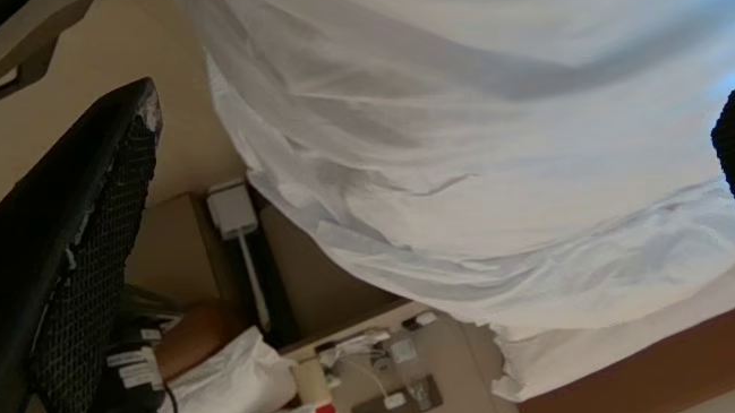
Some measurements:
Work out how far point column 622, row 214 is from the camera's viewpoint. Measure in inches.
35.1 in
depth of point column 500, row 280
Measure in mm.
971 mm
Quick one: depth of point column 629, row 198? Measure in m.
0.802 m
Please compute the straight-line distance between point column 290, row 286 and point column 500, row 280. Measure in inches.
36.8 in
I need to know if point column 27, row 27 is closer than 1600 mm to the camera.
yes
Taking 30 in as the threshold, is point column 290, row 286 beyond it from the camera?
yes
